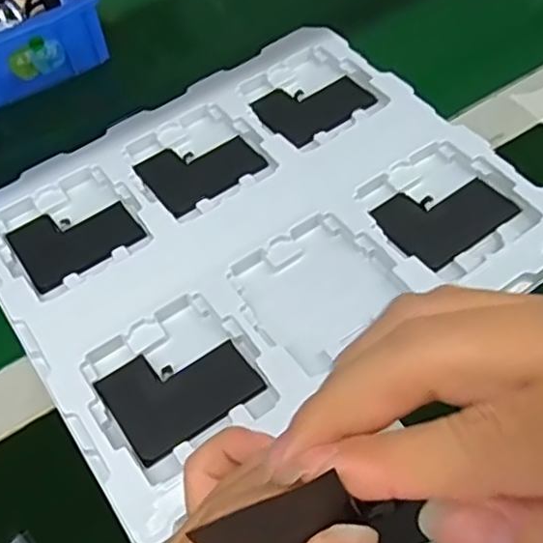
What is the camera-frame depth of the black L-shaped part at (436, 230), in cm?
42.6
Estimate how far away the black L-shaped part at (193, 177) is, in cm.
47.3
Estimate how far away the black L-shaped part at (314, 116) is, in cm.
49.7
